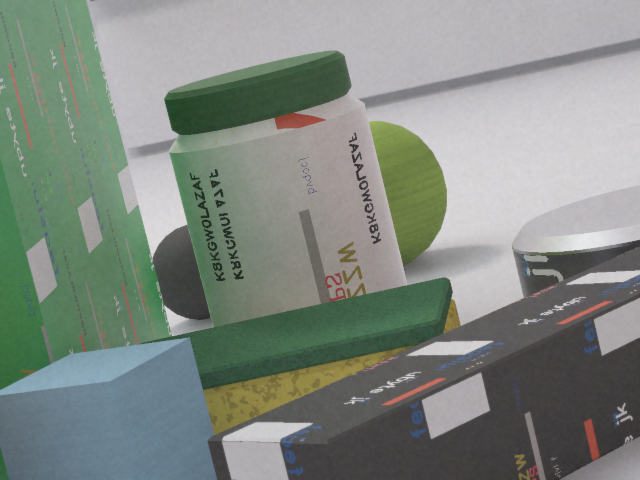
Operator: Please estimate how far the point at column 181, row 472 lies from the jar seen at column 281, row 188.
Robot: 148 millimeters
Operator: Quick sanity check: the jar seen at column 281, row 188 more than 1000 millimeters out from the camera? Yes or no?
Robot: no
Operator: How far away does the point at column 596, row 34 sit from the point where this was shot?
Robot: 1572 millimeters
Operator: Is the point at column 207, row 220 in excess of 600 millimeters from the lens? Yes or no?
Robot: yes
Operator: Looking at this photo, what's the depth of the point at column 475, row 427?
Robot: 512 millimeters
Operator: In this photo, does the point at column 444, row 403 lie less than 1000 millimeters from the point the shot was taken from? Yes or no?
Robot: yes
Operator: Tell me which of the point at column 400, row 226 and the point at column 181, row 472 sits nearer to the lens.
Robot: the point at column 181, row 472
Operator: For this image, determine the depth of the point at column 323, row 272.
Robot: 723 millimeters
